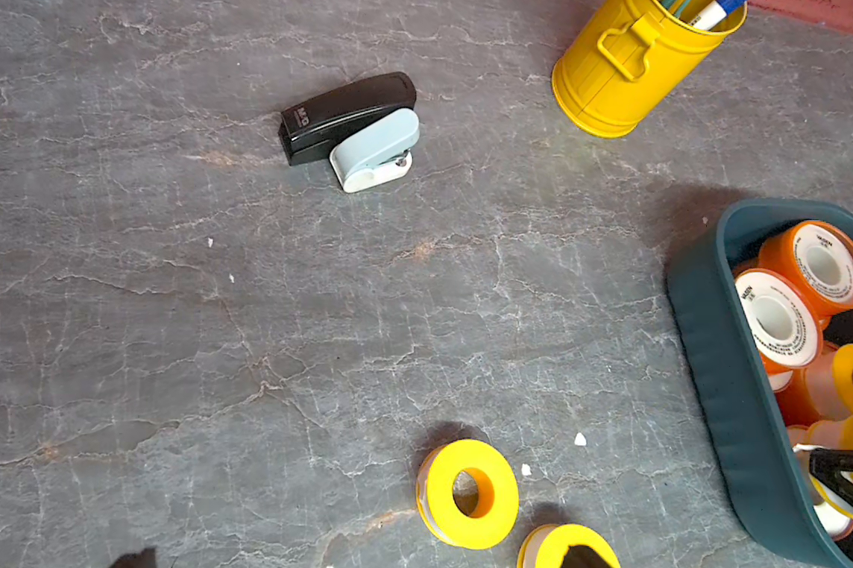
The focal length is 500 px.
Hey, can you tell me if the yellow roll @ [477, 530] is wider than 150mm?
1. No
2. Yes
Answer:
1. No
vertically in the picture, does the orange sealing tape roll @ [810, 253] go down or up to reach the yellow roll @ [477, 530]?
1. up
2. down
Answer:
2. down
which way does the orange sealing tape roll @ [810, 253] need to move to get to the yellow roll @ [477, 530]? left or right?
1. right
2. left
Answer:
2. left
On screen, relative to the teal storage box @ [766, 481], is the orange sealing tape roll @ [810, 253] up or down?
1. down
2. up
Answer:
2. up
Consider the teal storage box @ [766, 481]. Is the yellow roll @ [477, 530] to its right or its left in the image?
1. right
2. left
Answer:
2. left
